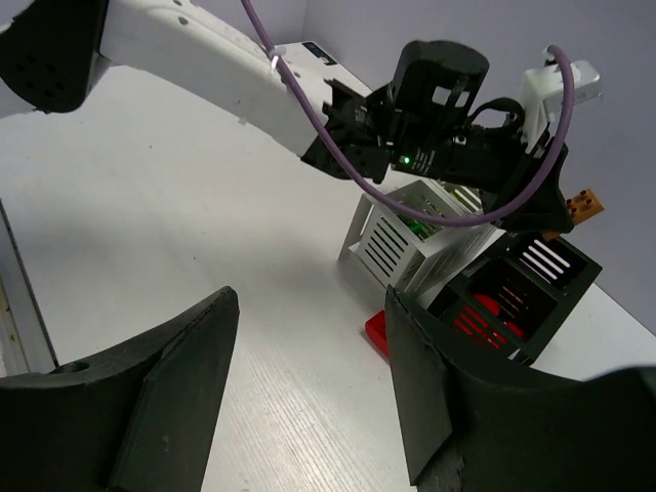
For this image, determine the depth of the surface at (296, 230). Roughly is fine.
Around 59 centimetres.

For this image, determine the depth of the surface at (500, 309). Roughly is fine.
Around 47 centimetres.

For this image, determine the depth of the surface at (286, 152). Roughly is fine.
Around 69 centimetres.

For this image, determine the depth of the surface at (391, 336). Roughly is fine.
Around 14 centimetres.

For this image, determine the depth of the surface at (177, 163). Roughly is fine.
Around 62 centimetres.

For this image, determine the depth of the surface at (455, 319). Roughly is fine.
Around 43 centimetres.

